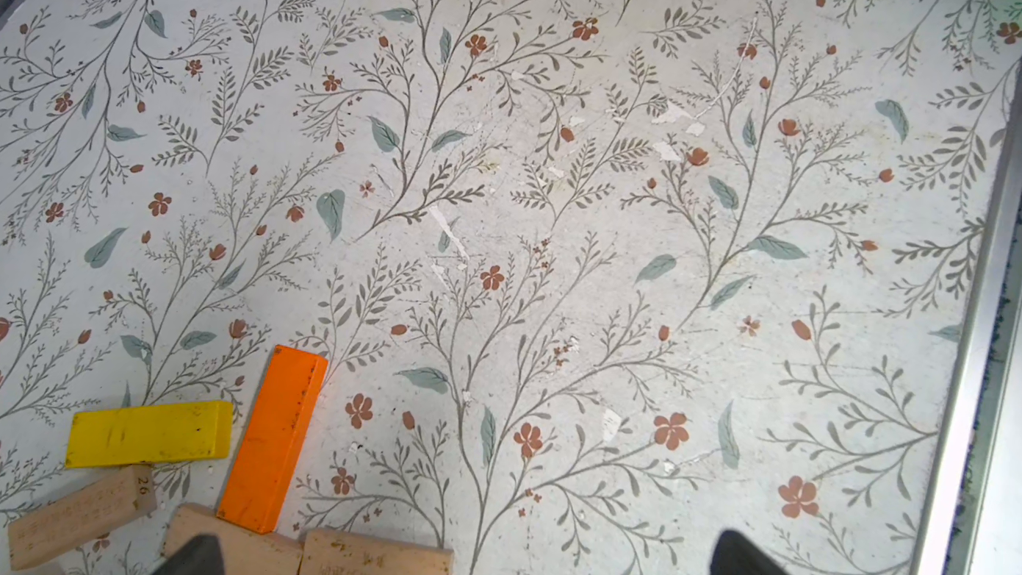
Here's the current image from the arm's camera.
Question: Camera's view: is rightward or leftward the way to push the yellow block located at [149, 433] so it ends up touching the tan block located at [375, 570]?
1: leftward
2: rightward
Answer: 2: rightward

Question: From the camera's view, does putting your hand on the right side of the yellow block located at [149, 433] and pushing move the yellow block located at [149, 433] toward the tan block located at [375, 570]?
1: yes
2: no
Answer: 2: no

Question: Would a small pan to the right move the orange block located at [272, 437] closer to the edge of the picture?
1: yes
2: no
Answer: 1: yes

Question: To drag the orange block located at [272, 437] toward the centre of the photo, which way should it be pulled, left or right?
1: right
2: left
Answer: 1: right

